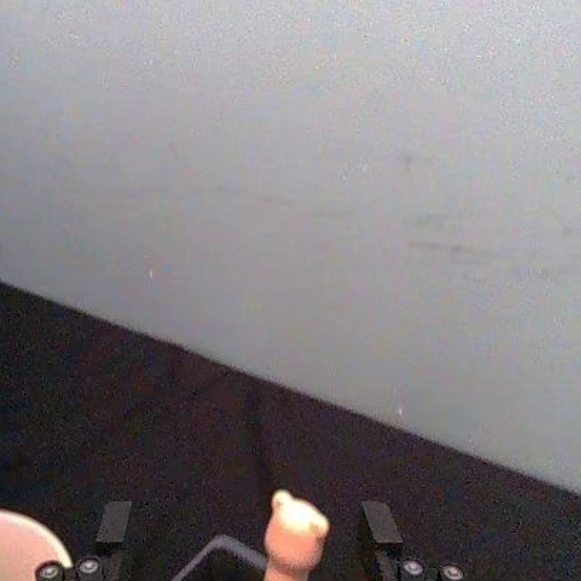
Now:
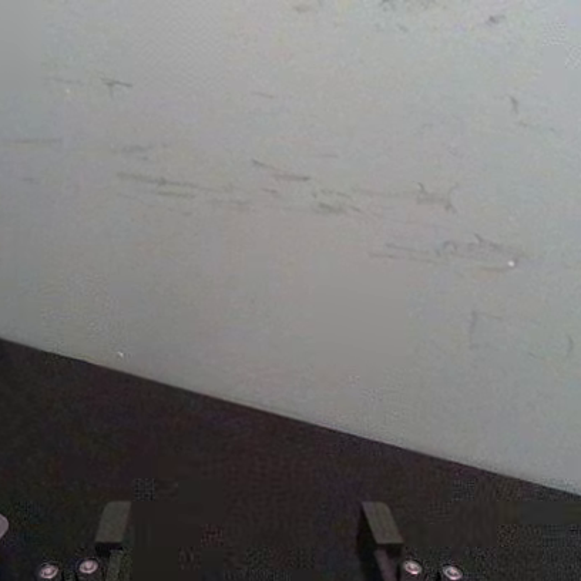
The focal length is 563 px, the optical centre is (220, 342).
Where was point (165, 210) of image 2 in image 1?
[459, 276]
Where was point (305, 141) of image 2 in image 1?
out of view
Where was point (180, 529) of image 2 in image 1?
out of view
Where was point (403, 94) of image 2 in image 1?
out of view
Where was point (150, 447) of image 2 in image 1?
[436, 515]
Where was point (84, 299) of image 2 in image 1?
[367, 357]
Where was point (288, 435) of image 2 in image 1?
out of view
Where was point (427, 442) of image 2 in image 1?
out of view
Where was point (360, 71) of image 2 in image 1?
out of view
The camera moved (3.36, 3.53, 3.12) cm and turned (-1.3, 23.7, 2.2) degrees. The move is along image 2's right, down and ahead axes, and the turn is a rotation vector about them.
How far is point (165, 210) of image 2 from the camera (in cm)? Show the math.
Same point in image 1: (459, 276)
Lens distortion: small
Without the rotation = (459, 276) rotated by (1.3, -23.7, -2.2) degrees = (211, 264)
Parallax in y = 264 - 210 = 54 px
Pixels from centre = 264 - 342 = -78 px
Depth = (focal length × move down - pixels from centre × move ahead) / parallax = (563 × 3.53 - (-78) × 3.12) / 54 = (1987.39 - (-243.36)) / 54 = 2230.75 / 54 = 41.3 cm
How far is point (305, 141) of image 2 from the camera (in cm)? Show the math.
Same point in image 1: out of view, so can't triangulate
Depth ≈ 36.1 cm
